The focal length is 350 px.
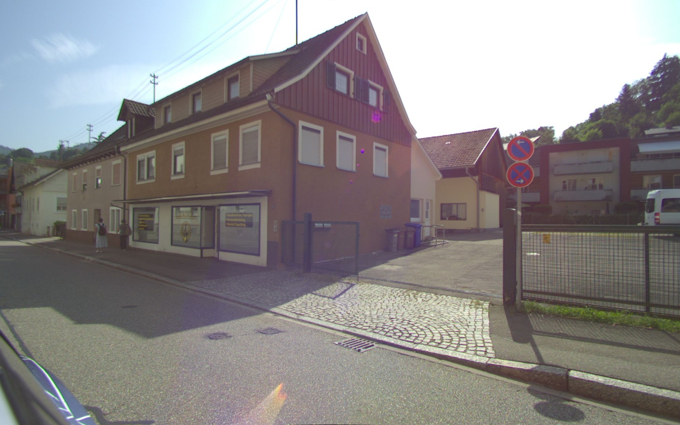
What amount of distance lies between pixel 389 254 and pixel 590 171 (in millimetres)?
36496

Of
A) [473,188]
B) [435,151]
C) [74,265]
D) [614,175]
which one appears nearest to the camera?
[74,265]

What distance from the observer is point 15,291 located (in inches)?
306

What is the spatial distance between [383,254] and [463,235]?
12806 mm

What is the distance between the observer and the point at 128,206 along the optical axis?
1909 centimetres

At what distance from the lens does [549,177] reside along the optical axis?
141 feet

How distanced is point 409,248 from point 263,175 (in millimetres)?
7255

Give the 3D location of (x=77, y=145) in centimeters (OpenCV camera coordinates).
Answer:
(-2802, -695, 3848)

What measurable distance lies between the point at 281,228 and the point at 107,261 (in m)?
8.51

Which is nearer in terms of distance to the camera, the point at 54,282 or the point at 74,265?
the point at 54,282

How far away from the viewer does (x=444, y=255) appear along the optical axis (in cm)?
1367

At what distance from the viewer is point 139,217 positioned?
1801 centimetres

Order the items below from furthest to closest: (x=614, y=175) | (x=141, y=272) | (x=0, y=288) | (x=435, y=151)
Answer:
1. (x=614, y=175)
2. (x=435, y=151)
3. (x=141, y=272)
4. (x=0, y=288)

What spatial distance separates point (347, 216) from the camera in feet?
44.6

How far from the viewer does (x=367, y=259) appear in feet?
42.6

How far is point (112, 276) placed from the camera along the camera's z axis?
36.5 ft

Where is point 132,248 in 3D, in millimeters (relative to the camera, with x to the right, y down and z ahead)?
(-10617, 1868, 18531)

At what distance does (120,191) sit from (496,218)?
2600cm

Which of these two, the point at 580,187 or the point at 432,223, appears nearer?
the point at 432,223

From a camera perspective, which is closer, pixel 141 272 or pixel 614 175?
pixel 141 272

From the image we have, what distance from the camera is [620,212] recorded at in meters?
36.1

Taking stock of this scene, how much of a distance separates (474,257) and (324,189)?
601 cm

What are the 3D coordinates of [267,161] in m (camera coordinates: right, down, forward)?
(-2.16, -1.57, 11.39)
